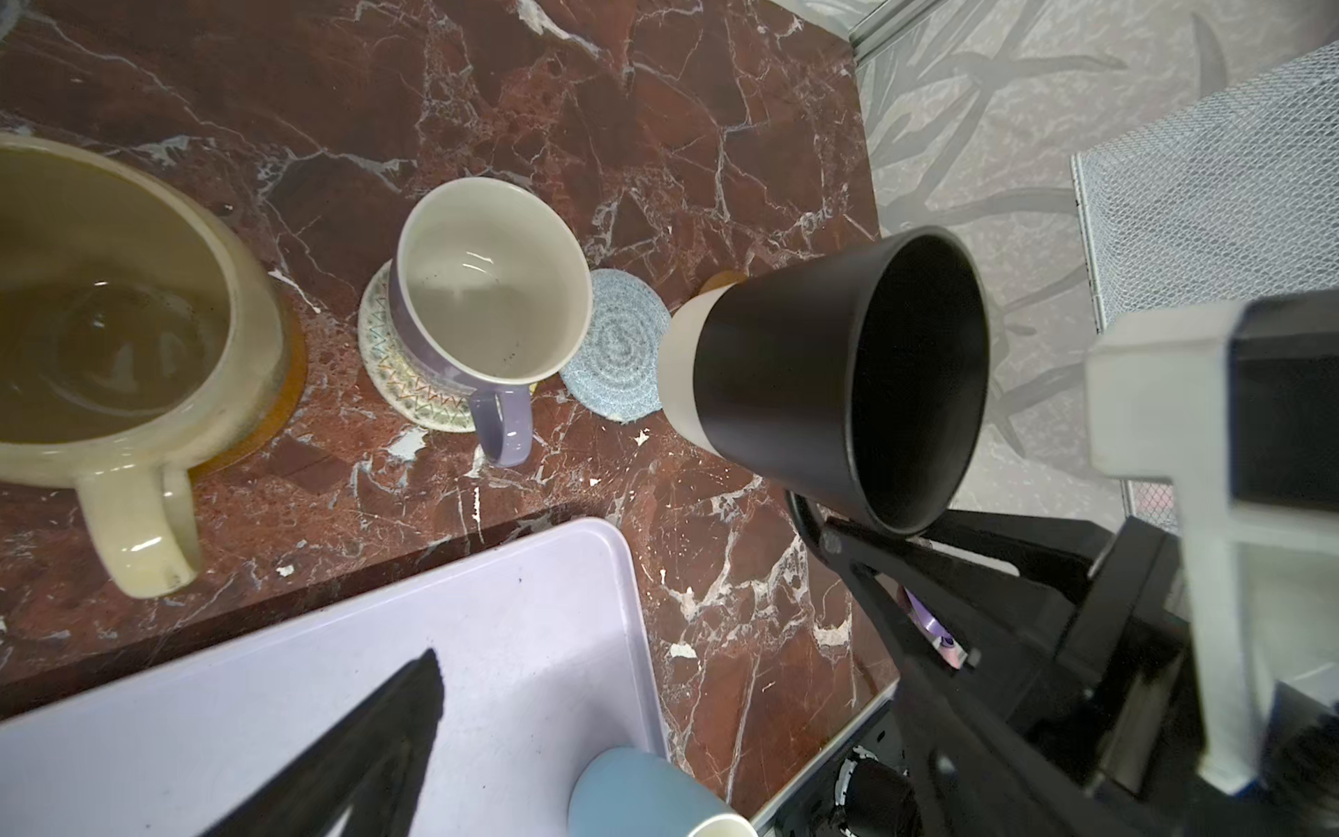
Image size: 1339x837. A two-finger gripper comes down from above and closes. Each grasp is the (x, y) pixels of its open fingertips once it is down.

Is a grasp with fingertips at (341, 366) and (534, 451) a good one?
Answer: No

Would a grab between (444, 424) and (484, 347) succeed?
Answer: Yes

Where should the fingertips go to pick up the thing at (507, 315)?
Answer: [[368, 303], [554, 386]]

